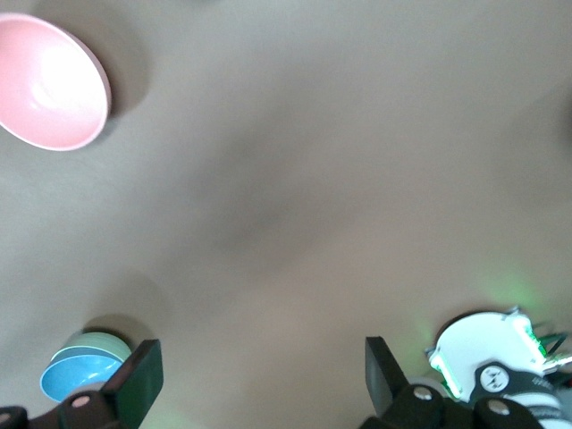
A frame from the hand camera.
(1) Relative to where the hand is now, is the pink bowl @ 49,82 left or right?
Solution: left
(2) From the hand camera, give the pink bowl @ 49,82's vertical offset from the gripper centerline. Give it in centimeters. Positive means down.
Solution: -18.6
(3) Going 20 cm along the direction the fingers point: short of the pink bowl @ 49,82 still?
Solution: Yes.
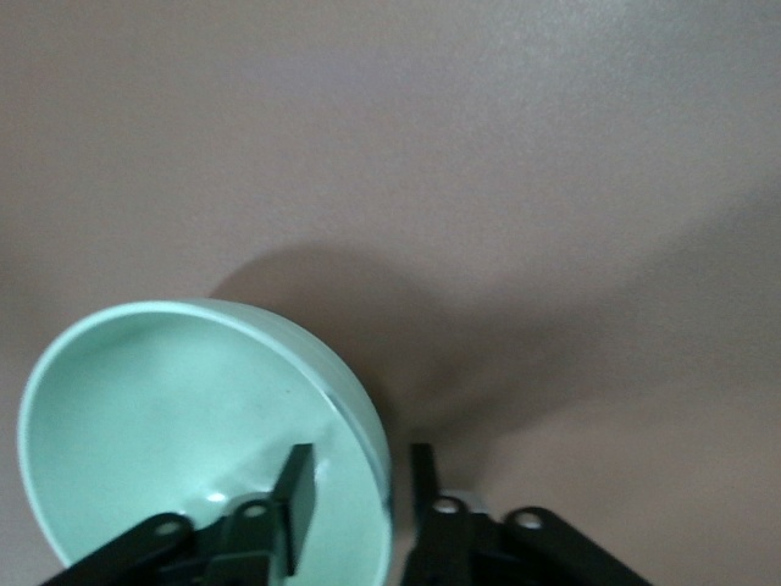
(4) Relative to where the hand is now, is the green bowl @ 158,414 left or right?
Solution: left
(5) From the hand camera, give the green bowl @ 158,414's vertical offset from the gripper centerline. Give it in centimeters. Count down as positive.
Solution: -1.2
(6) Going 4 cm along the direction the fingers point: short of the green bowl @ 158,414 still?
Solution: No.
